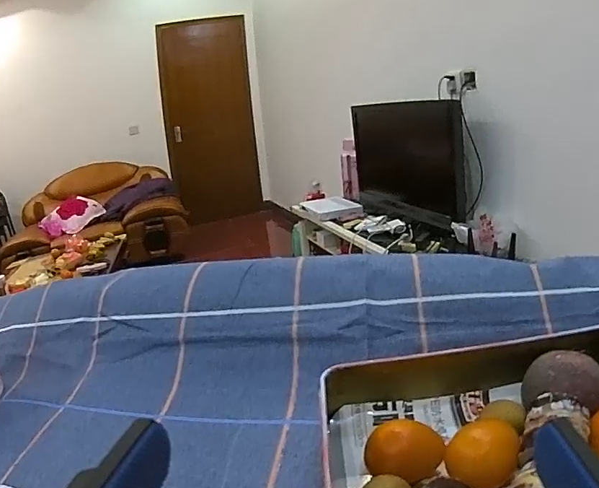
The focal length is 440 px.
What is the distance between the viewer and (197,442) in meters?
0.25

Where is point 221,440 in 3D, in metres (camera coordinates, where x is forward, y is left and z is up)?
(0.247, 0.050, -0.117)

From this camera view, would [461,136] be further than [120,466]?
Yes

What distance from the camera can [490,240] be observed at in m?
1.38

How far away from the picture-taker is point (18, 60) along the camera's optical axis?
337.9cm

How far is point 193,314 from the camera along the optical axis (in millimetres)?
334

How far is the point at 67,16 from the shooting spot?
136.54 inches

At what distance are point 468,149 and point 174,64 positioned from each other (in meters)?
3.36

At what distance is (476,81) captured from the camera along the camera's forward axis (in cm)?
145.7

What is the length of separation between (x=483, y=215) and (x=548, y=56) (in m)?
0.60

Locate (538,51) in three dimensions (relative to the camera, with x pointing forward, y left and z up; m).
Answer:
(1.154, -0.723, 0.634)

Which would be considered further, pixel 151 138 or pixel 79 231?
pixel 151 138

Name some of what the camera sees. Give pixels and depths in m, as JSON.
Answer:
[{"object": "fruits", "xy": [481, 452], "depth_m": 0.173}]

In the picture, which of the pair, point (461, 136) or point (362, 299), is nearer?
point (362, 299)

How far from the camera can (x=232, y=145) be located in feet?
14.29

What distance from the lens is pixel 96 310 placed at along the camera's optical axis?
362mm

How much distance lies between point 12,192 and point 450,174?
3.92 meters

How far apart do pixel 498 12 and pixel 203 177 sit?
3445mm
